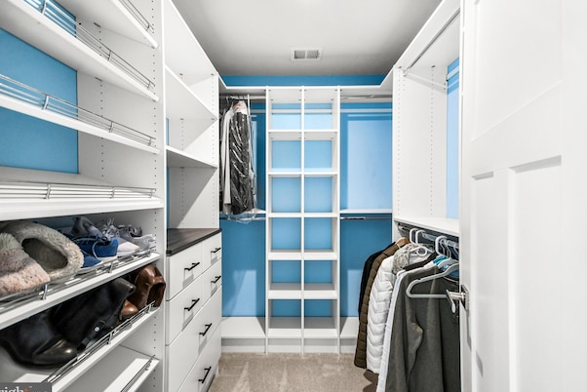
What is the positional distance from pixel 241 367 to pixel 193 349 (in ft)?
2.65

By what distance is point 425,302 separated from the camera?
4.43ft

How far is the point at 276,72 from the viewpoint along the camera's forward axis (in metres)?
2.82

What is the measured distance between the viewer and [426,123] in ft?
7.30

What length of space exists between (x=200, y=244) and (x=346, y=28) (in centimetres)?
185

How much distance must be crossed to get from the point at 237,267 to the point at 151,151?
183 cm

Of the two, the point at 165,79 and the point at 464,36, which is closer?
the point at 464,36

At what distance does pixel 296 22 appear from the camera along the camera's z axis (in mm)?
2045

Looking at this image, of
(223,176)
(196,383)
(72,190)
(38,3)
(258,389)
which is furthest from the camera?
(223,176)

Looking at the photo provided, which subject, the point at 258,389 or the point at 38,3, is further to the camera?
the point at 258,389

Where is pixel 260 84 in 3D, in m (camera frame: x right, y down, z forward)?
(-0.33, -1.13, 2.90)

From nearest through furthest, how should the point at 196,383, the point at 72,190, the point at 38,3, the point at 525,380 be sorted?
the point at 525,380, the point at 72,190, the point at 38,3, the point at 196,383

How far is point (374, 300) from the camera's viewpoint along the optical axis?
1.60 metres

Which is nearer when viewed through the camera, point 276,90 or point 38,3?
point 38,3

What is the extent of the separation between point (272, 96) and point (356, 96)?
2.58 ft

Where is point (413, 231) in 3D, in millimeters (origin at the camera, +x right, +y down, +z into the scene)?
(815, 240, 1918)

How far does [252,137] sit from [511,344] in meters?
2.47

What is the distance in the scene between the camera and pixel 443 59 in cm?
207

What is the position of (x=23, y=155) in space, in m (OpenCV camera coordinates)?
(-1.05, -0.16, 1.12)

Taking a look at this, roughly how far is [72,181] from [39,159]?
14 cm

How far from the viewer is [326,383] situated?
206 cm

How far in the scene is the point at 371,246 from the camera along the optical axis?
2.86 m

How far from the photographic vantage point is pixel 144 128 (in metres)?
1.33
